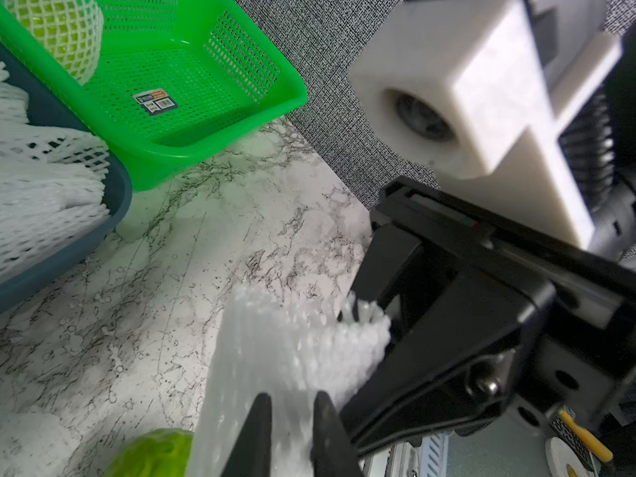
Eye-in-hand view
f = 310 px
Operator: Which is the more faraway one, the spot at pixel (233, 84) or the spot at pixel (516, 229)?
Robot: the spot at pixel (233, 84)
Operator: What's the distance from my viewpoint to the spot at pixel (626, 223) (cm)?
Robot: 12.2 cm
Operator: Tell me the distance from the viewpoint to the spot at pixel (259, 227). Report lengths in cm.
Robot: 41.6 cm
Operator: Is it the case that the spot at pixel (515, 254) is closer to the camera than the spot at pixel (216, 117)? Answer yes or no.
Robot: yes
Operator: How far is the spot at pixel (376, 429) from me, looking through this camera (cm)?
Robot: 10.3 cm
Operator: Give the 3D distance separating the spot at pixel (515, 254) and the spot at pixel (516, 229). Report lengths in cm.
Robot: 0.8 cm
